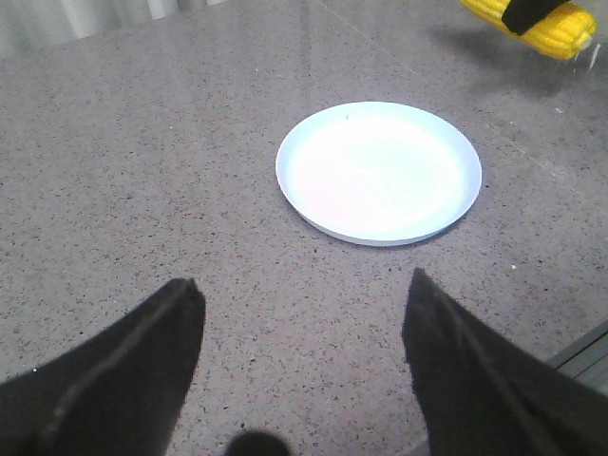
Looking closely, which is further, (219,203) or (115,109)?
(115,109)

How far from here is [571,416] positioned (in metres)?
0.07

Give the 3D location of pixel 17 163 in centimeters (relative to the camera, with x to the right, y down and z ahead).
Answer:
(-28.4, -4.2, 46.4)

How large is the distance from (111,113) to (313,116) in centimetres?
22.7

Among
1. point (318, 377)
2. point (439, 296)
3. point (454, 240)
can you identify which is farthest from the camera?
point (454, 240)

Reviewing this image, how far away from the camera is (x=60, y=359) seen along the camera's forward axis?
0.08 m

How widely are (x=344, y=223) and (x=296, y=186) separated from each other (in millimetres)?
59

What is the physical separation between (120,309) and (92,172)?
0.537 ft

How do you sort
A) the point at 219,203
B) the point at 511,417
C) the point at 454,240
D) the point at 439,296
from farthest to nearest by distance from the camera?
the point at 219,203 > the point at 454,240 > the point at 439,296 > the point at 511,417

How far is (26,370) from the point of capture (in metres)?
0.32

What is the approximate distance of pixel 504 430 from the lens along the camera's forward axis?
7.4 centimetres

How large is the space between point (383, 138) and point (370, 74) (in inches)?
4.84

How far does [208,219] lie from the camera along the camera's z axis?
16.02 inches

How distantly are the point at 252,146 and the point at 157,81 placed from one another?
0.572 ft

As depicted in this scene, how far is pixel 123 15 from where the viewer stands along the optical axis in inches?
25.90

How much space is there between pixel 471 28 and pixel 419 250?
0.38 meters

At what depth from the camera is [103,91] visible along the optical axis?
0.55m

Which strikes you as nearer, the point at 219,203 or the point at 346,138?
the point at 219,203

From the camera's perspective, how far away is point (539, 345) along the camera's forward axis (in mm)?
323

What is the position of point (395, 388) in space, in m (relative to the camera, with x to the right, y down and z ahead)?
(0.059, 0.118, 0.305)

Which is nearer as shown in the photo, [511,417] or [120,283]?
[511,417]

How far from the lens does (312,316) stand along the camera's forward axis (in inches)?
13.43

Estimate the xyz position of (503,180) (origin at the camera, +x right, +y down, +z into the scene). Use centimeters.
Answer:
(18.1, -2.4, 42.9)
